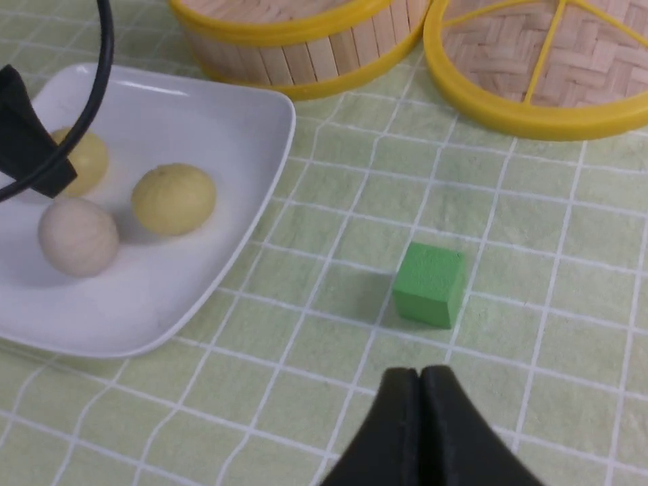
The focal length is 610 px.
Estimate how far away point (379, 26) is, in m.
0.491
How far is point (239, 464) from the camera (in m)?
0.347
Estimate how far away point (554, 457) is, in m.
0.328
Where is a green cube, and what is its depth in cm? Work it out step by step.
Position in the image: (430, 275)
Edge pixels: (420, 322), (438, 248)
Span in the image = sqrt((438 - 420)**2 + (322 - 248)**2) = 76 px
Physical span ~ 4.7 cm
Depth = focal length * physical span / span in the image = 610 * 4.7 / 76 = 37.7 cm
